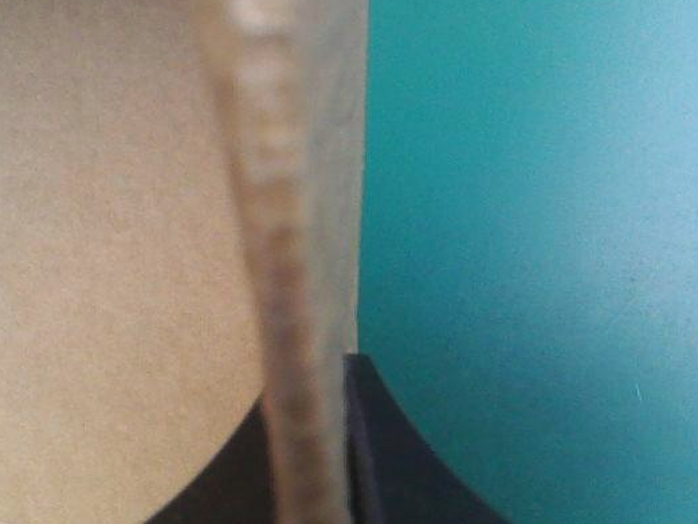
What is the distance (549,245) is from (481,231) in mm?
39

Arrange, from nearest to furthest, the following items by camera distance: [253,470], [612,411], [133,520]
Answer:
[253,470] → [133,520] → [612,411]

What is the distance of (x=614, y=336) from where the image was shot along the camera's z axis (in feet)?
1.137

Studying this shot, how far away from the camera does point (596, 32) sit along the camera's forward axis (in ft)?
1.247

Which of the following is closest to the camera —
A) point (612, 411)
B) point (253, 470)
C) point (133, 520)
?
point (253, 470)

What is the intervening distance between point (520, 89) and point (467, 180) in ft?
0.202

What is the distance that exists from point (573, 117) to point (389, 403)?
12.59 inches

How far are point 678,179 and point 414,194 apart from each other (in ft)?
0.472

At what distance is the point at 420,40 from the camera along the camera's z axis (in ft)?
1.427

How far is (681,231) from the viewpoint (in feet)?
1.117

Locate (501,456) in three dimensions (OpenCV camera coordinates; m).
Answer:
(0.080, 0.102, 0.361)

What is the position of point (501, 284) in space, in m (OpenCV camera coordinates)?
(0.085, 0.012, 0.379)

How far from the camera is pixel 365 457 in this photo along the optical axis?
0.285 ft

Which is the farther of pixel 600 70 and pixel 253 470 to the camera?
pixel 600 70

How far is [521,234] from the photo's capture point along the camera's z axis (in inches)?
14.90

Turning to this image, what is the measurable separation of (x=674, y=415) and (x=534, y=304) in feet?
0.271

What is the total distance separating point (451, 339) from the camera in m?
0.387

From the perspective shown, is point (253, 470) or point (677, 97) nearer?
point (253, 470)

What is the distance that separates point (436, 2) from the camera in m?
0.435

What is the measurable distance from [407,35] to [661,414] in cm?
27.3

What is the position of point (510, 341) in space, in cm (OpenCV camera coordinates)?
(8.8, 4.3, 37.0)

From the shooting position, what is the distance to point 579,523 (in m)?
0.338

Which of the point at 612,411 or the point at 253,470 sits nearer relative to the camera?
the point at 253,470
